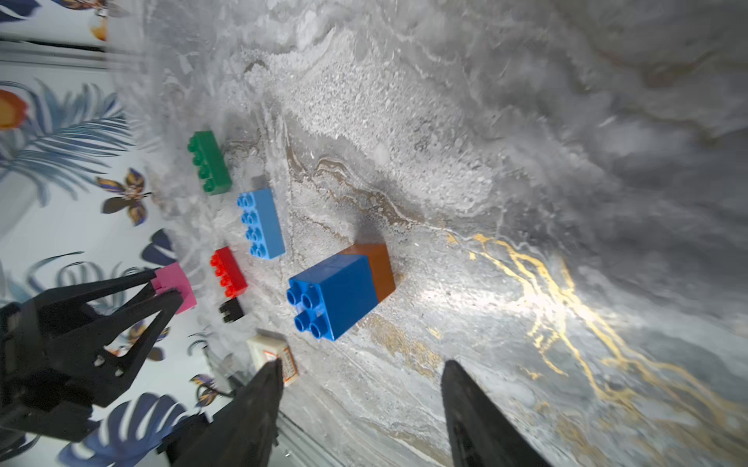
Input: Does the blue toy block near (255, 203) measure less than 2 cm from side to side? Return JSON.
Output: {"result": false}
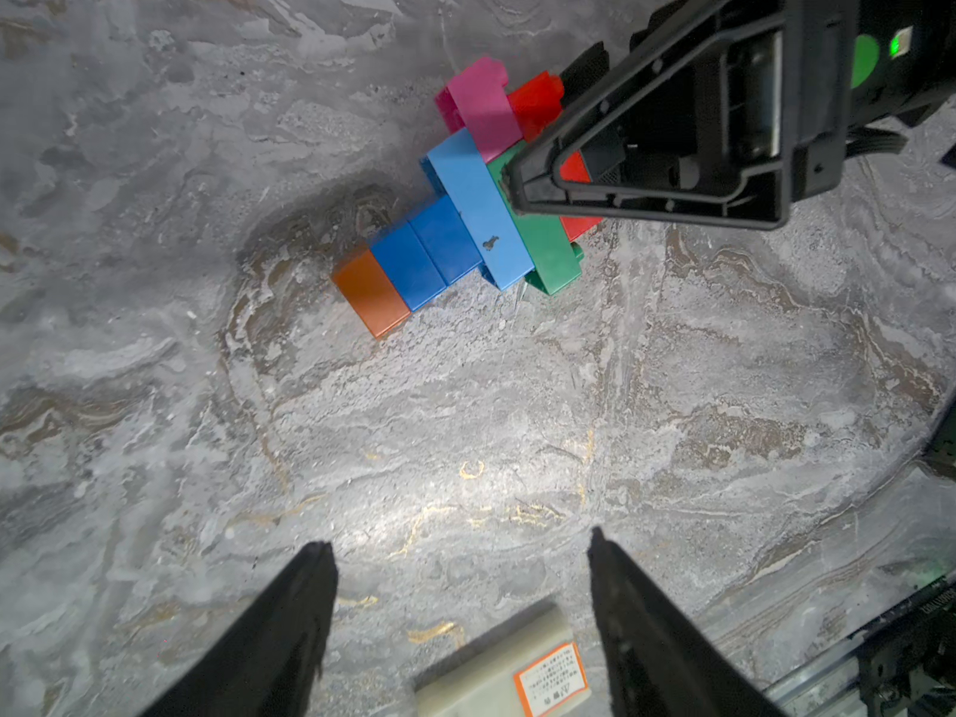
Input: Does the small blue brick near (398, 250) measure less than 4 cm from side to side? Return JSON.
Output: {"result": true}
